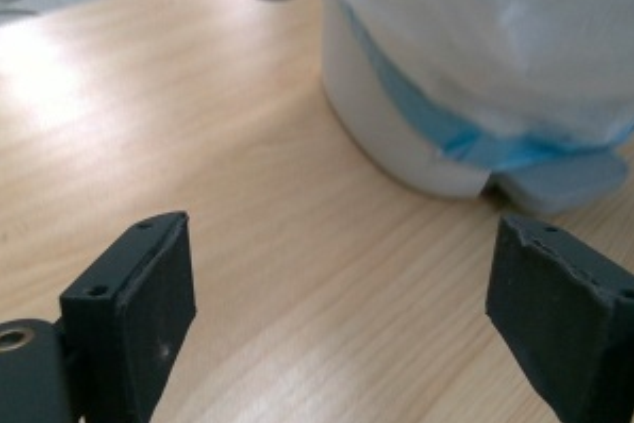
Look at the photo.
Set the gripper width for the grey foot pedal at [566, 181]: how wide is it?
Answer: About 2.7 cm.
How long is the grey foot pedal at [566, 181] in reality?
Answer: About 6.6 cm.
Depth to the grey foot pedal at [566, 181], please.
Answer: About 23.8 cm.
